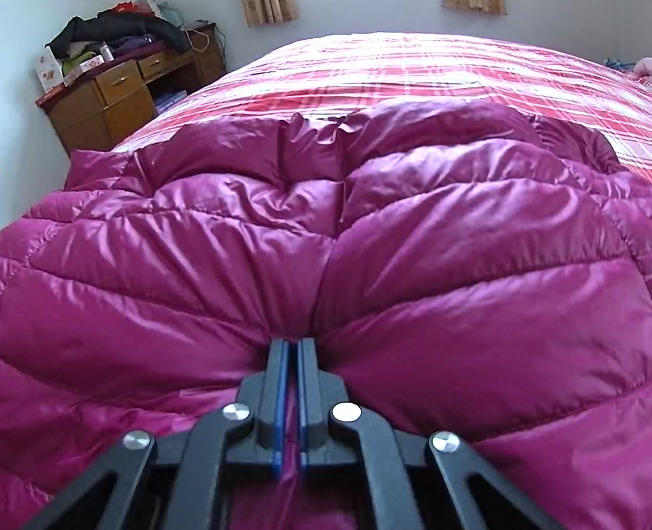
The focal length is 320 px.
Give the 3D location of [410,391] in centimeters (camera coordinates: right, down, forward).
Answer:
(2.7, 3.9, 9.1)

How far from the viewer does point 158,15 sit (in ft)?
4.736

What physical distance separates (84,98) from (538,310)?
173.4 cm

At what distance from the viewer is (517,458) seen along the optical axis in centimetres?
6.7

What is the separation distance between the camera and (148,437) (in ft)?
0.209

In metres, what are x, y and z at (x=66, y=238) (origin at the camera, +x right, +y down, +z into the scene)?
(-0.142, -0.015, 0.134)

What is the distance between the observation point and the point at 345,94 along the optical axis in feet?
1.208

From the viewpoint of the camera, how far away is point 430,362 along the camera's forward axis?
9.3 cm

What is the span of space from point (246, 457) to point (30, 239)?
0.189 meters

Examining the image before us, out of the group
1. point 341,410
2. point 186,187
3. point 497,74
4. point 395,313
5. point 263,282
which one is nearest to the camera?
point 341,410

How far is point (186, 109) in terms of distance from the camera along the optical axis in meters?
0.456

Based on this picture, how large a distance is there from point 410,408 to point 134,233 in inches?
5.51

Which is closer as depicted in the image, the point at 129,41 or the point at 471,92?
the point at 471,92

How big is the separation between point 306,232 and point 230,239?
34 mm

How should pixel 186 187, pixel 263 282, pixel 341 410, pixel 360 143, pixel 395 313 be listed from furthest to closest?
pixel 360 143 → pixel 186 187 → pixel 263 282 → pixel 395 313 → pixel 341 410

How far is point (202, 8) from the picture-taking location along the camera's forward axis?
5.175 feet

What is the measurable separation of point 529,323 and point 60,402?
0.607 feet

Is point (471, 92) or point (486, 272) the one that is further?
point (471, 92)

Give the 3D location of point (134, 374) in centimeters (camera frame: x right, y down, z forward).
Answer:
(-7.5, 4.4, 10.5)

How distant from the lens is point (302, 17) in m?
1.591

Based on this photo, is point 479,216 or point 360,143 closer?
point 479,216

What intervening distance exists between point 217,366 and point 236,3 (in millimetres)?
2343

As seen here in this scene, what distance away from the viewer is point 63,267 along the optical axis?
0.403 feet
